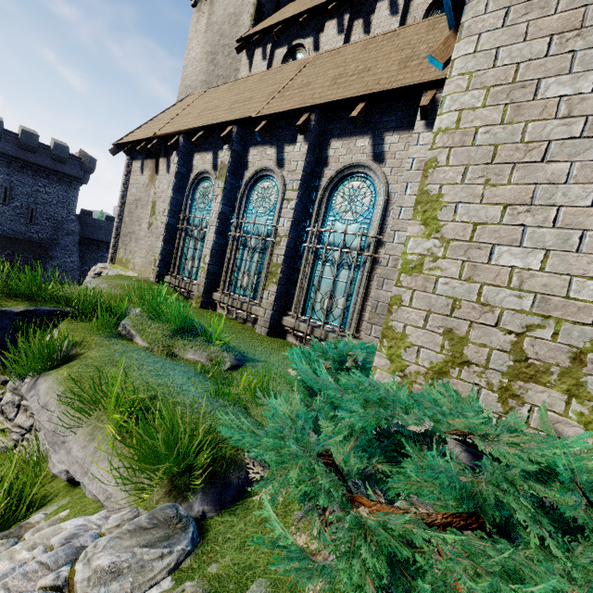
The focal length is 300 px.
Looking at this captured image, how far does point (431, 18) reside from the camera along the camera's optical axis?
7738mm

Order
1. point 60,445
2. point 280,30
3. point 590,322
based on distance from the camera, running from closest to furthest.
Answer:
point 590,322, point 60,445, point 280,30

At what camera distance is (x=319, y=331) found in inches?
282

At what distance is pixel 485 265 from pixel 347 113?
618 cm

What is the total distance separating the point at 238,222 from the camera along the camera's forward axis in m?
9.37

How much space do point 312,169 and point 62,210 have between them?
37.1m

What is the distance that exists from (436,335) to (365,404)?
1409 millimetres

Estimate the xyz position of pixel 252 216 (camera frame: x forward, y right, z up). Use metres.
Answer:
(9.15, -1.36, 2.47)

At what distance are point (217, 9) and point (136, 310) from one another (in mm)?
18430

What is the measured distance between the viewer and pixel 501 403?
2680 mm

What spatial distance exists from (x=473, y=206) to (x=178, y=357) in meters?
5.01

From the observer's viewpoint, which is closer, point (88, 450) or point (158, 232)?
point (88, 450)

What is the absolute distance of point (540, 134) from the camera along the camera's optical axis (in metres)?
2.65

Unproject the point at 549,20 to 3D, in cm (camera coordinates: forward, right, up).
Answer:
(267, 228, 248)

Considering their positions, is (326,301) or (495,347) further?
(326,301)

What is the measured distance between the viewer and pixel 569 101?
8.37 ft

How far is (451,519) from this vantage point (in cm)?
162

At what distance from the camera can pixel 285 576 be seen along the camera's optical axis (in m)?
2.08

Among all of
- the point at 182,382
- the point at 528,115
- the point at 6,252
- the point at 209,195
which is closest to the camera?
the point at 528,115

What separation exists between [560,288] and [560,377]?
2.43 ft

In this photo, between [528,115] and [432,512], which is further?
[528,115]

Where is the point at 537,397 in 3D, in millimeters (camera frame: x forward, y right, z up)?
(2535, 2064, -867)

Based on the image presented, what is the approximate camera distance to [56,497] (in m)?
3.55
